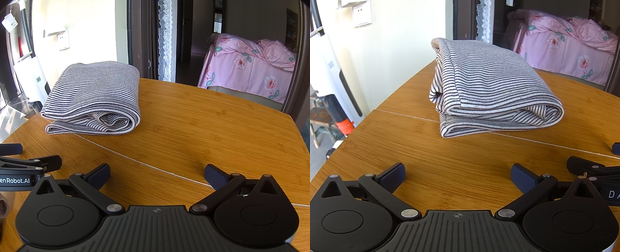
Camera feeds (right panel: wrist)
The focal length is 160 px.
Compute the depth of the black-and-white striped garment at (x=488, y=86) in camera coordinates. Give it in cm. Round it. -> 19cm
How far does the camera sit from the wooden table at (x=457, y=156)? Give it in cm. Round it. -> 17cm
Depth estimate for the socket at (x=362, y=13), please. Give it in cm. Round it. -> 44cm
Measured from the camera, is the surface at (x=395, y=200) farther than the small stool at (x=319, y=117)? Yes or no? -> No
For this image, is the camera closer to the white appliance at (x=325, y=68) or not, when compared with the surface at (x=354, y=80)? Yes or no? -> Yes
